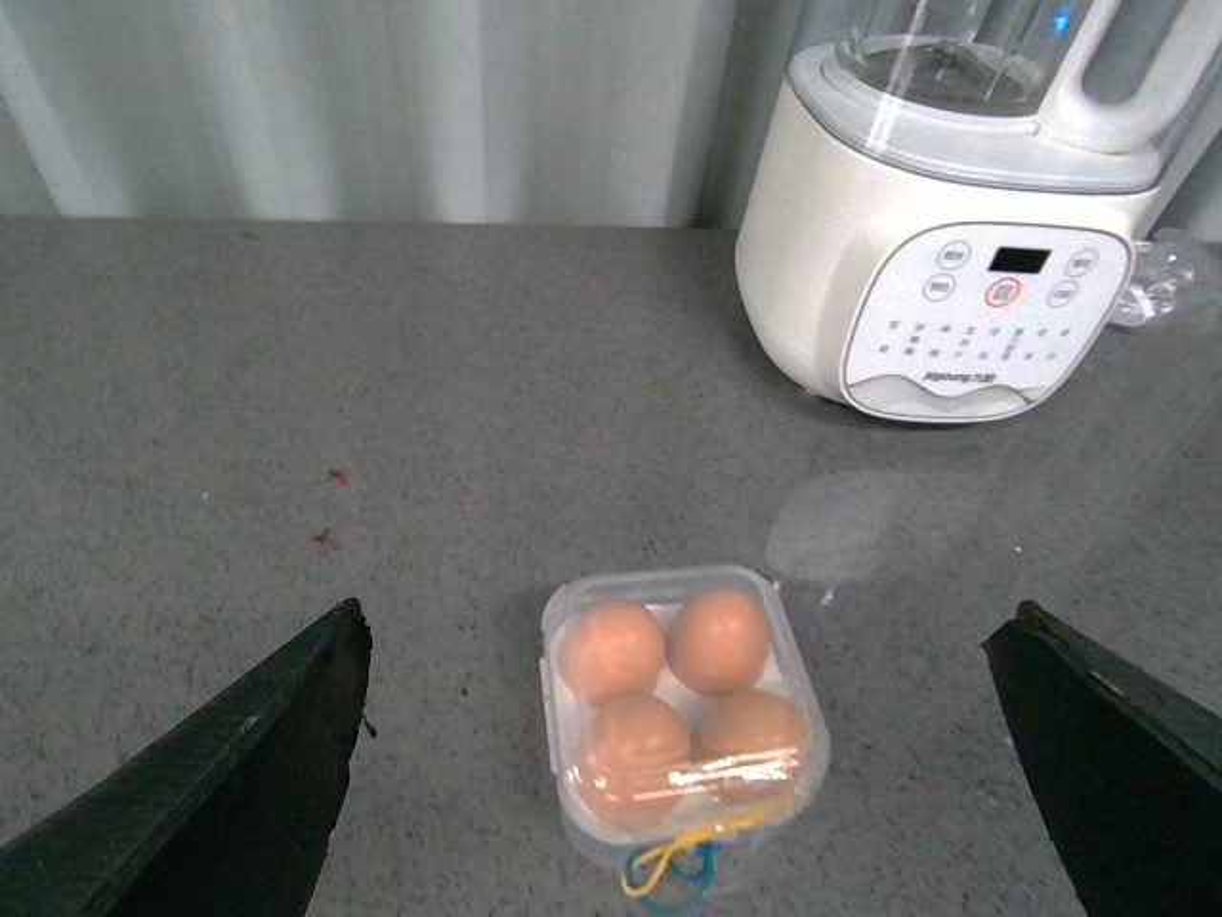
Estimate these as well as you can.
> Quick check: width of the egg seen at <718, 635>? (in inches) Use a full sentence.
The egg seen at <718, 635> has a width of 1.5in.
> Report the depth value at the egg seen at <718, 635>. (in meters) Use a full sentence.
The egg seen at <718, 635> sits 0.301m from the camera.
